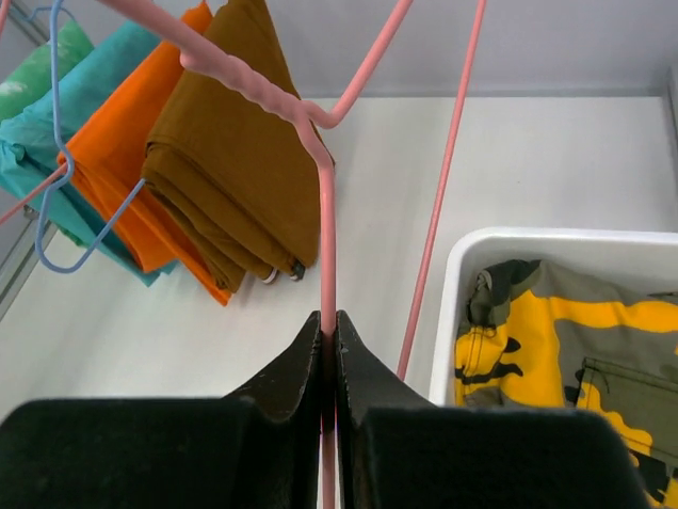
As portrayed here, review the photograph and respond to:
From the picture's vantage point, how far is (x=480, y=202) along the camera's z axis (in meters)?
0.58

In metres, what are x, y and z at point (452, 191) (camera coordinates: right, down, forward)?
(0.164, -0.091, 0.603)

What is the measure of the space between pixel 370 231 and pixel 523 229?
26.6 centimetres

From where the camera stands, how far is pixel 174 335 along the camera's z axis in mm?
613

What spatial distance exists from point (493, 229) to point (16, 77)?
57.1 centimetres

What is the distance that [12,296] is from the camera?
2.412 feet

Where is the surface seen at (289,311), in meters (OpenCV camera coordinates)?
(-0.069, 0.079, 0.582)

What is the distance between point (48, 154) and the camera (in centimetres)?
42.0

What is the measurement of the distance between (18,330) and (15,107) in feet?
1.33

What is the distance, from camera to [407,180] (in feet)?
2.08

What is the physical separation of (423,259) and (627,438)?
292 millimetres

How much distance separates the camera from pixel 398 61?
27.05 inches

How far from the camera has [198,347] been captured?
59.3cm

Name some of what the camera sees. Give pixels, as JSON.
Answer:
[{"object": "blue hanger", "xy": [42, 226]}, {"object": "bare pink hanger", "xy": [326, 211]}]

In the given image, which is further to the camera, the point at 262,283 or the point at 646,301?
the point at 262,283

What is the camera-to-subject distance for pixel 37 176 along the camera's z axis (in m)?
0.41

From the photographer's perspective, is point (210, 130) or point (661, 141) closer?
point (210, 130)

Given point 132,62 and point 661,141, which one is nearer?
point 132,62
